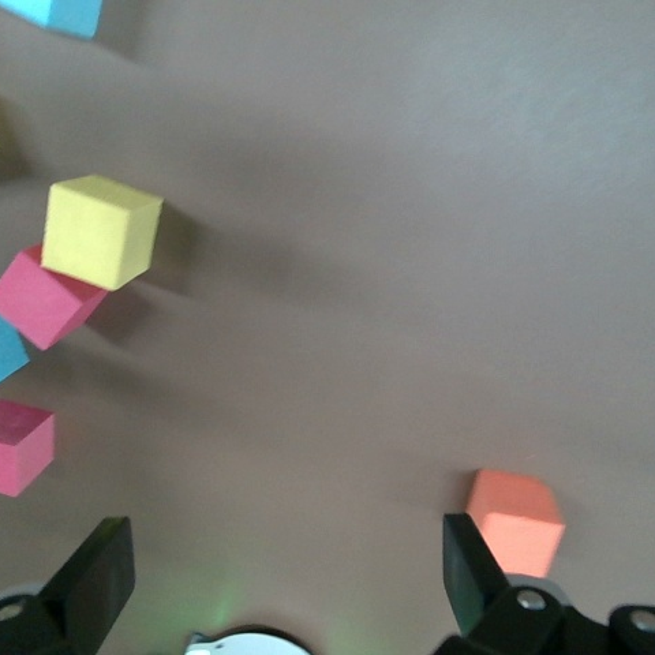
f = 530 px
Q1. Determine the physical width of the yellow block at <100, 225>. Tell me briefly.
A1. About 7.9 cm, judging by the image.

